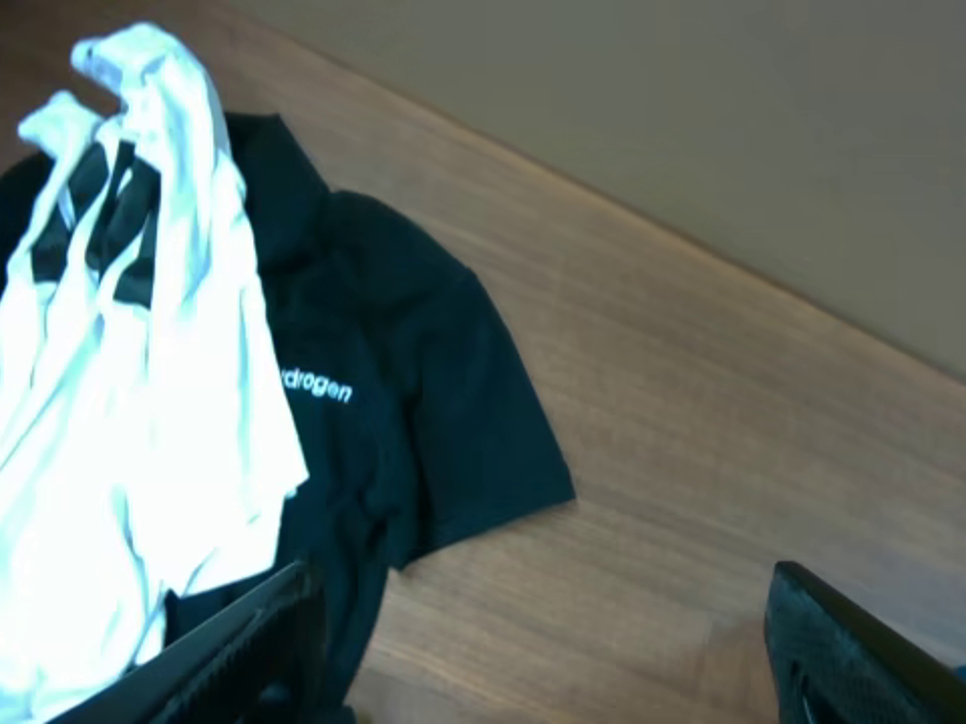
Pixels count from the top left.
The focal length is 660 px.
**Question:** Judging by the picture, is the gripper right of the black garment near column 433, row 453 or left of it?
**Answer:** right

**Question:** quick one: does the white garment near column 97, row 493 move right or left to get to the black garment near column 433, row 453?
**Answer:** right

